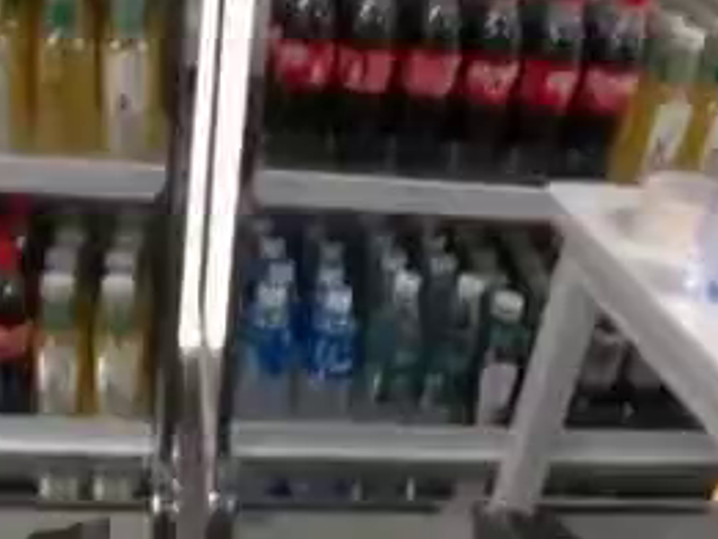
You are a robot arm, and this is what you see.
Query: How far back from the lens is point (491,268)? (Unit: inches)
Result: It's roughly 48.6 in from the lens.
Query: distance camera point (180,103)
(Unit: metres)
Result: 0.904 m or so.
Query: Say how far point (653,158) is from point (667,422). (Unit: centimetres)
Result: About 37.5 cm.
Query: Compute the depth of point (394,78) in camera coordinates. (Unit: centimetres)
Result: Roughly 103.9 cm.
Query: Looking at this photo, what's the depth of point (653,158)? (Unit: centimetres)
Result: About 111.6 cm.
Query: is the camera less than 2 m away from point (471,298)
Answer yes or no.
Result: yes
